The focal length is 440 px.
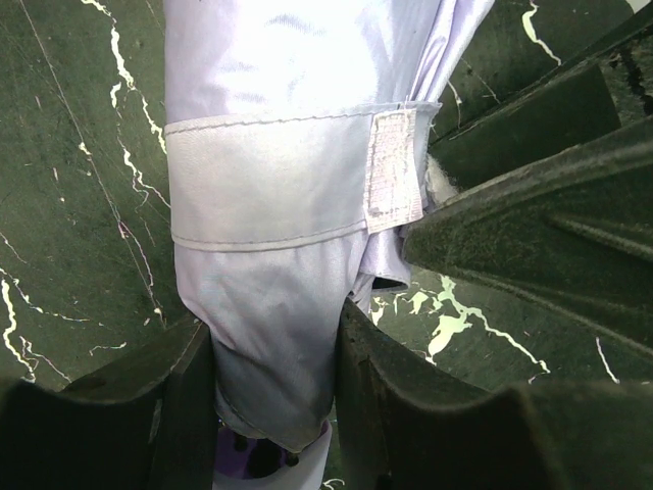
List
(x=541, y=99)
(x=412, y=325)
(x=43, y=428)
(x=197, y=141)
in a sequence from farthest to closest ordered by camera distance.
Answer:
(x=412, y=325) > (x=541, y=99) > (x=197, y=141) > (x=43, y=428)

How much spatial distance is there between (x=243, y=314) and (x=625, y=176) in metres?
0.083

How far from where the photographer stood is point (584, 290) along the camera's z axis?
0.108m

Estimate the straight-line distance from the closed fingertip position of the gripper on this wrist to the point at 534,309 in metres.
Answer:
0.100

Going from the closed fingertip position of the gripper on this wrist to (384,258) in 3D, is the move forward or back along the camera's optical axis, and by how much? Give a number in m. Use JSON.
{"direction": "back", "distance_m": 0.032}

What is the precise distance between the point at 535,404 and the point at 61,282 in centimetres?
15.0

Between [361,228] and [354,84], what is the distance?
33 millimetres

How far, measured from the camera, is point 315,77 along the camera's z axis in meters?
0.094

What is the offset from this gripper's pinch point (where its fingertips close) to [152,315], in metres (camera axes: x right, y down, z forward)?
(-0.044, 0.006, 0.001)

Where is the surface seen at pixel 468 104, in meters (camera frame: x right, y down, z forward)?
(0.049, -0.049, 0.158)

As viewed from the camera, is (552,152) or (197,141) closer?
(197,141)

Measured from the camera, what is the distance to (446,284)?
0.168 m

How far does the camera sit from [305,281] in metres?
0.103

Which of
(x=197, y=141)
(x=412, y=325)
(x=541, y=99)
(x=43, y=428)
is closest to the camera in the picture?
(x=43, y=428)

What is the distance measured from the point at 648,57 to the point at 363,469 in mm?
121

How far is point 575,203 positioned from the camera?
9.6 centimetres

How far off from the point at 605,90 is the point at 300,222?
9.2 cm

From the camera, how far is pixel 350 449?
0.098m

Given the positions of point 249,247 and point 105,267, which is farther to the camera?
point 105,267

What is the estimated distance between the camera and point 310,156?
97 mm

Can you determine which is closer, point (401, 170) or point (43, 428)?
point (43, 428)

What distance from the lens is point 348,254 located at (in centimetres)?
10.9

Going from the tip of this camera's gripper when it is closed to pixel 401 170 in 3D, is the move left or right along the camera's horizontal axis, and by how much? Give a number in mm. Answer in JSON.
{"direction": "right", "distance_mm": 35}

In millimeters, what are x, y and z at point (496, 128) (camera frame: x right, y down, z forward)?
(51, -36, 140)

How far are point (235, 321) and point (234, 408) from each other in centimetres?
2.7

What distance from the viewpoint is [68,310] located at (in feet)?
0.471

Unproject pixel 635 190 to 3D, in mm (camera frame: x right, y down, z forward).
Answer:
(59, -10, 90)
